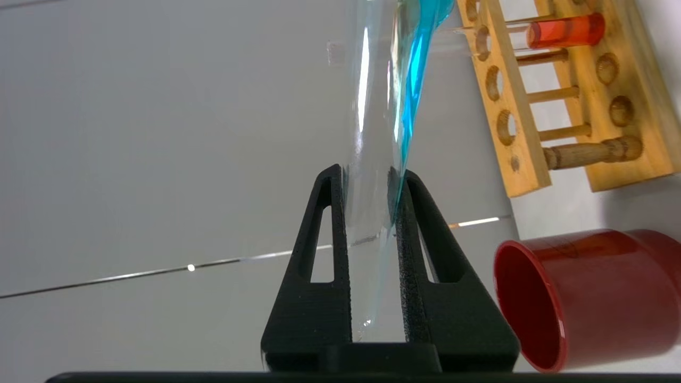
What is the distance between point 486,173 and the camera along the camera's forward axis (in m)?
0.420

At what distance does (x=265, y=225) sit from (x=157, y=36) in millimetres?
306

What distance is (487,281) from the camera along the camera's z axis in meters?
0.400

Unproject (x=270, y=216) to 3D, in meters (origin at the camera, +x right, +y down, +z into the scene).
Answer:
(-0.083, 0.035, 0.427)

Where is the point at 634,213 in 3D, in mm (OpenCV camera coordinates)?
(202, 17, 231)

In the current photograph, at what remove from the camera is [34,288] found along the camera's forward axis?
430mm

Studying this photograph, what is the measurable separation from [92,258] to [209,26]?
0.342 m

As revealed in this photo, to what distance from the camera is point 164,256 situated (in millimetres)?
429

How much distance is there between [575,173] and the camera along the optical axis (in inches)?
11.17

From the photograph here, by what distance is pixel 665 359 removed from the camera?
234 millimetres

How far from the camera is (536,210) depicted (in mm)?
352

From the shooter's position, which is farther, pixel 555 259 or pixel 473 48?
pixel 473 48

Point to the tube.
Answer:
[375, 107]

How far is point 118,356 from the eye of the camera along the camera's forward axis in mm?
413

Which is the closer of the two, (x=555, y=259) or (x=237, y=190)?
(x=555, y=259)

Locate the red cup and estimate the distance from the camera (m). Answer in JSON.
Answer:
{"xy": [585, 293], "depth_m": 0.185}

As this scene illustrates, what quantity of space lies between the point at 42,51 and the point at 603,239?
67.4cm

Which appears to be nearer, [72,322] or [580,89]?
[580,89]

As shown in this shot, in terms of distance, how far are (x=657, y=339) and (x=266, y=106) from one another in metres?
0.420
